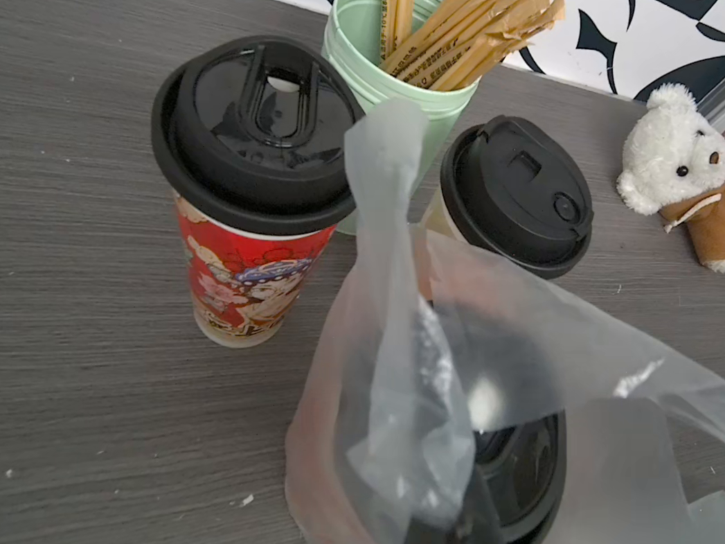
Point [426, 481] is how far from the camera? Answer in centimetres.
8.2 centimetres

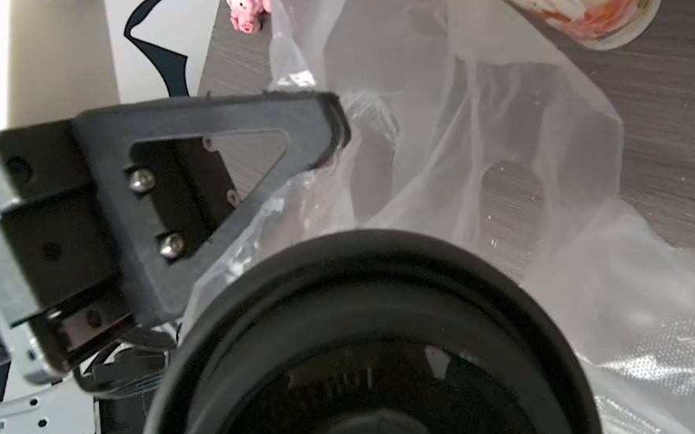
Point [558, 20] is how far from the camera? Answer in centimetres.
28.4 centimetres

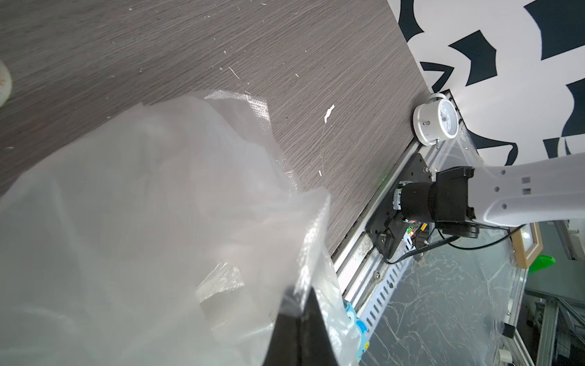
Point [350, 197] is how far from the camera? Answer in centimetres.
37.0 centimetres

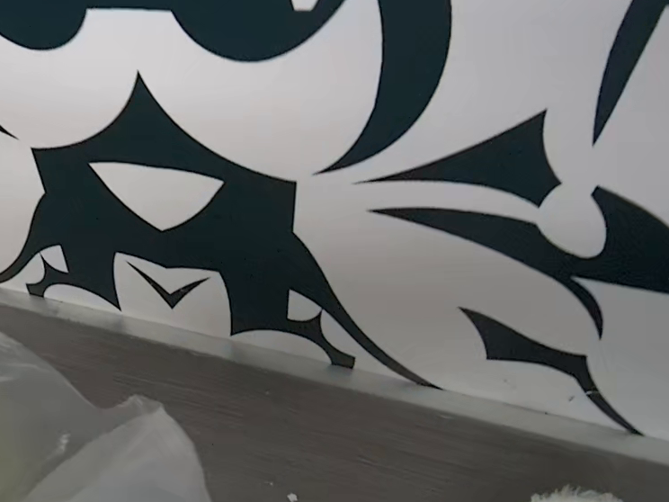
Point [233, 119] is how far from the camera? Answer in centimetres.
44.4 centimetres

